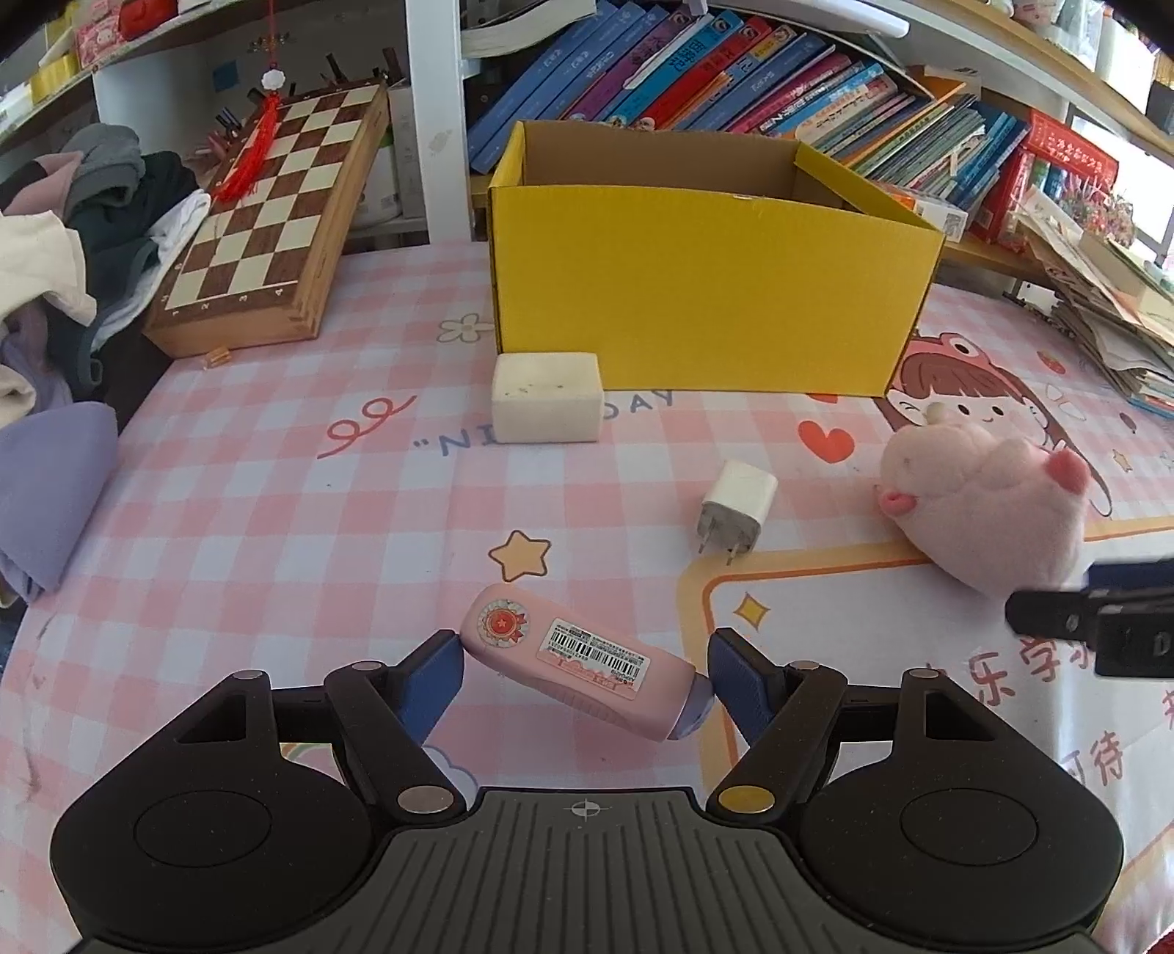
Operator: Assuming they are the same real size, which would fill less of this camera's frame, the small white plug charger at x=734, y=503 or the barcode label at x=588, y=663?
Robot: The small white plug charger.
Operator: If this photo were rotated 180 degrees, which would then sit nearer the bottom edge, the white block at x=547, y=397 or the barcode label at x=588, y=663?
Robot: The white block.
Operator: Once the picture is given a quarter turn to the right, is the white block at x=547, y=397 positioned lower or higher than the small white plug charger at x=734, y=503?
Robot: Higher.
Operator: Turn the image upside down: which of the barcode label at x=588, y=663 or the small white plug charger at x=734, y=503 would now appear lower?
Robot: The small white plug charger.
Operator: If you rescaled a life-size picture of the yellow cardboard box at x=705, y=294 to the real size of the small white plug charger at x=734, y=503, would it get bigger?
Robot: No.
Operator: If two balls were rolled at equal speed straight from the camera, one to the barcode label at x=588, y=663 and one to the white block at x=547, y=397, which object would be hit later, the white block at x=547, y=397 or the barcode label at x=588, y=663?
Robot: The white block.
